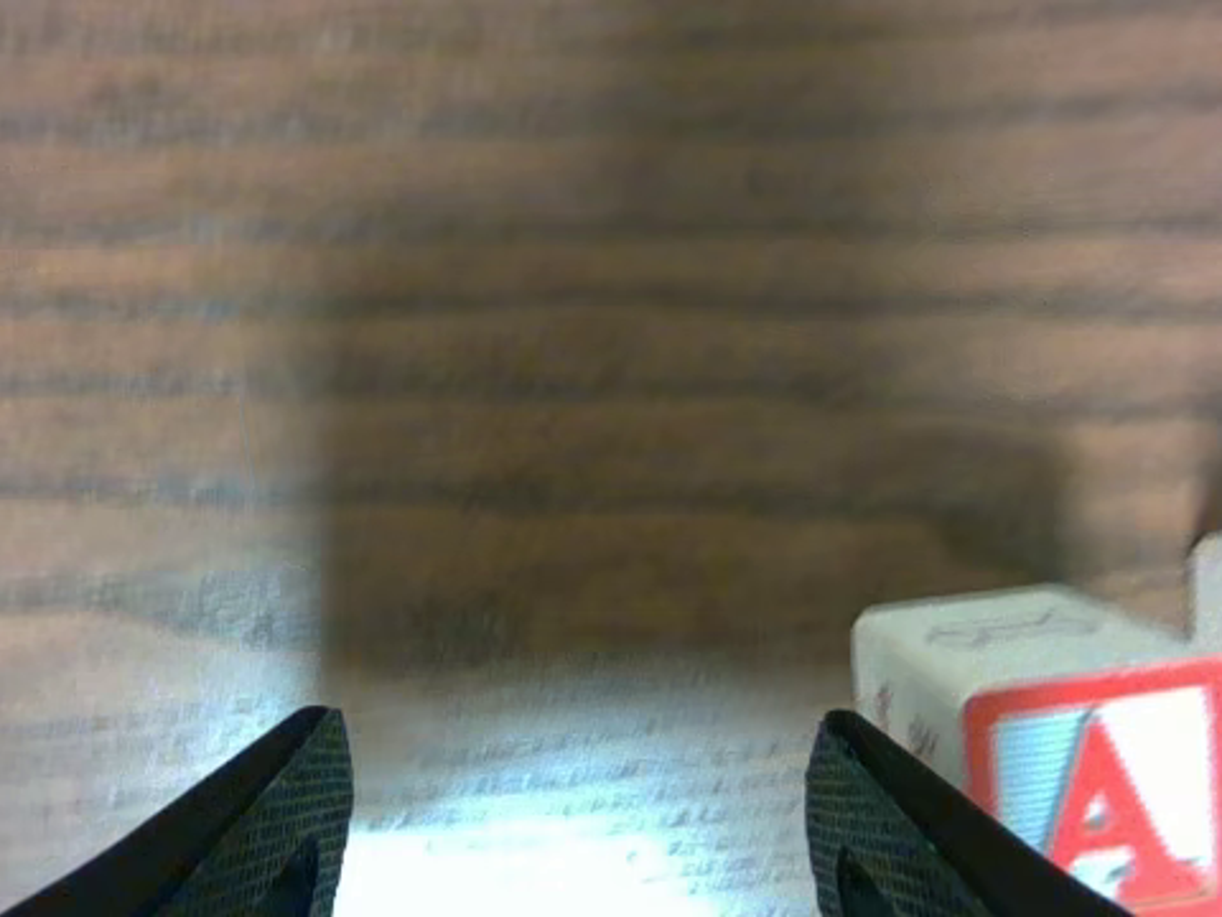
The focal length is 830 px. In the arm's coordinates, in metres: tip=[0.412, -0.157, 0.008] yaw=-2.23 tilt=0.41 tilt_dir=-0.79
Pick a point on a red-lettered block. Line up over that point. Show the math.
Red-lettered block: pixel (1065, 711)
Going straight down, the gripper lands at: (556, 704)
Error right in the image ≈ 0.050 m
Error up in the image ≈ 0.009 m
Image right, in the arm's axes = (cos(yaw), sin(yaw)) = (cos(-2.23), sin(-2.23)) = (-0.612, -0.790)
Image up, in the arm's axes = (-sin(yaw), cos(yaw)) = (0.790, -0.612)
Move = error right × image right + error up × image up = 0.050 × (-0.612, -0.790) + 0.009 × (0.790, -0.612) = (-0.023, -0.045) m
Goal = tip + move = (0.412, -0.157) + (-0.023, -0.045) = (0.389, -0.202) m
Length of the move = √((-0.023)² + (-0.045)²) = 0.051 m
Already lined up (within 0.02 m)? 0.051 ≥ 0.02, so no
